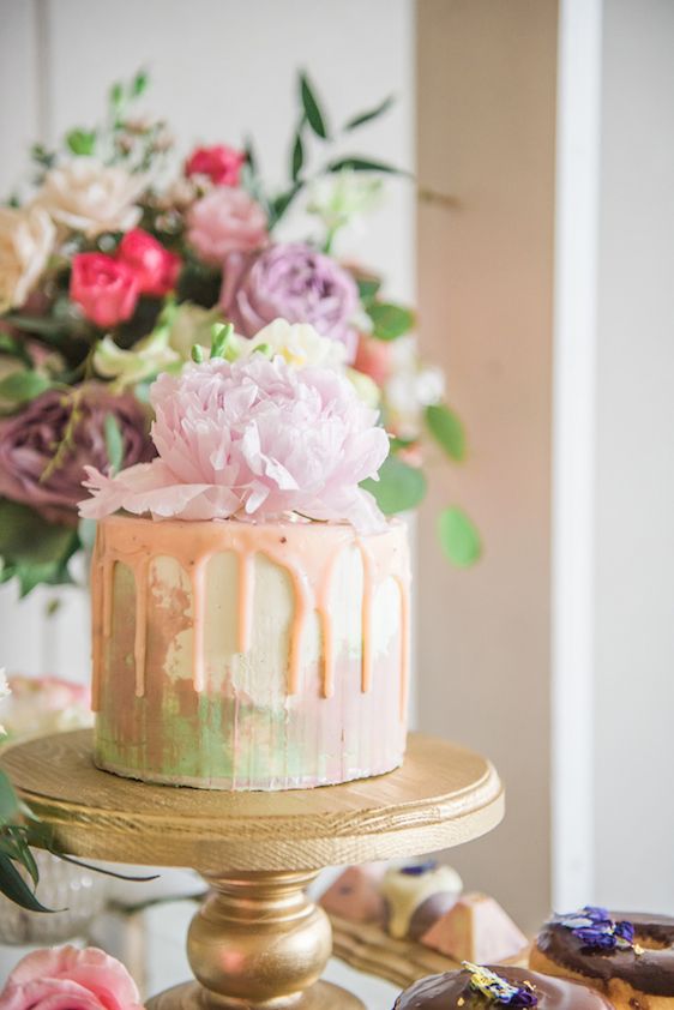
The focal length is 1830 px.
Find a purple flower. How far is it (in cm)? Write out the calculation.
Position in the image: (290, 292)
Edge pixels: (223, 277), (357, 306)
Size in the image = √((357 − 223)² + (306 − 277)²) = 137 px
True size ≈ 8.0 cm
Depth = focal length × true size / size in the image = 1830 × 8.0 / 137 = 106.9 cm
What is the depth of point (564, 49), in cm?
116.6
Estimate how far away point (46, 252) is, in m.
1.085
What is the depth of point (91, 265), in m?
1.070
